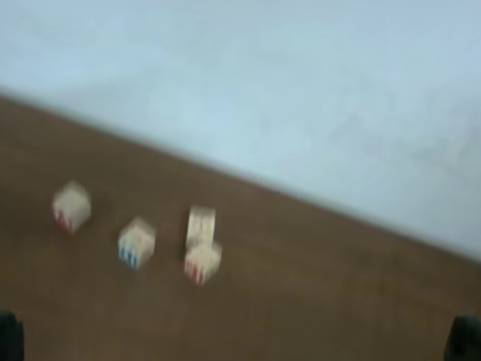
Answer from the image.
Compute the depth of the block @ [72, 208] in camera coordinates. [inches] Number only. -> 19.8
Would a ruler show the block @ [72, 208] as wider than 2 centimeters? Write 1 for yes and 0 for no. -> 1
